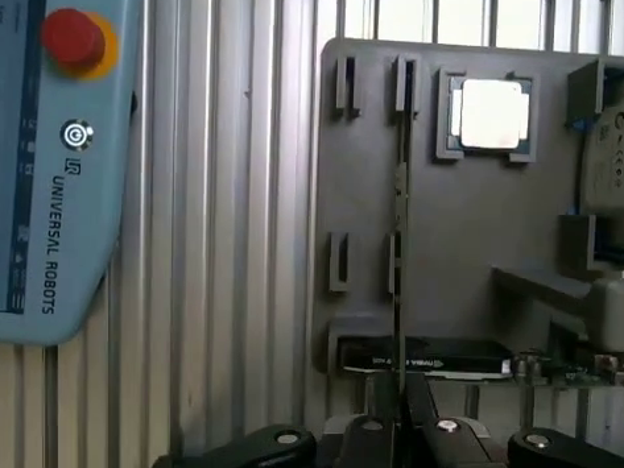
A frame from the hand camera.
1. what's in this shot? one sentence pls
A gripper holds a thin upright board over a gray fixture with computer parts in it, on a ridged metal surface with a Universal Robots pendant at the left.
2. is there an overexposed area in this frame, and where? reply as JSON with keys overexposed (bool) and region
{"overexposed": true, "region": "top right"}
3. Work out how far the pendant at column 24, row 117 is from the point at column 523, row 338. Use millimeters. Tell me briefly.
It comes to 333 mm.
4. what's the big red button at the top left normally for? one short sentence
It's an emergency stop for halting the robot.
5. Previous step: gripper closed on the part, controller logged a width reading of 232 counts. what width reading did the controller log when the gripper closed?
232 counts
